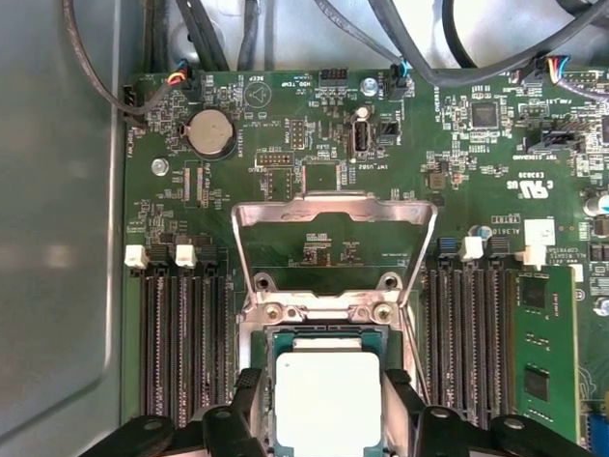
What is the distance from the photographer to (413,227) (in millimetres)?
169

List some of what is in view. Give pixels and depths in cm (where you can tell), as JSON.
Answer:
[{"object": "thin wire locking lever", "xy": [415, 354]}, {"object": "cpu cover", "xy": [332, 206]}, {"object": "green motherboard", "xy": [313, 142], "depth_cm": 17.2}]

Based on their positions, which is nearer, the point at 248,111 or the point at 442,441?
the point at 442,441

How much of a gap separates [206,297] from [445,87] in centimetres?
14.2

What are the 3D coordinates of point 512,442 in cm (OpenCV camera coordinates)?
(5.1, 5.3, 9.3)

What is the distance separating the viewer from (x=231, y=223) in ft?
0.554

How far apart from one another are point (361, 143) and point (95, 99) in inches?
4.33

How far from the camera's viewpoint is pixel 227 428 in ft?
0.324

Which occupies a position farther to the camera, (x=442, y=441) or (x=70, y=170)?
(x=70, y=170)

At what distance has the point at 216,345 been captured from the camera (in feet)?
0.539

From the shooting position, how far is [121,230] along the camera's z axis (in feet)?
0.553

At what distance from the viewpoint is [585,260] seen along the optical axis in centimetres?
16.7

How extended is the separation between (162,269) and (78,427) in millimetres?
65

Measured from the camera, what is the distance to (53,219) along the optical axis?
0.419 feet

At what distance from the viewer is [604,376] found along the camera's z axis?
0.536 ft

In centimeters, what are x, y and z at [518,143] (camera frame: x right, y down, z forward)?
(9.6, -3.8, 17.1)

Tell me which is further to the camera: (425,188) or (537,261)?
(425,188)

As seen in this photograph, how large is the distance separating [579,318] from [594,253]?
0.029m
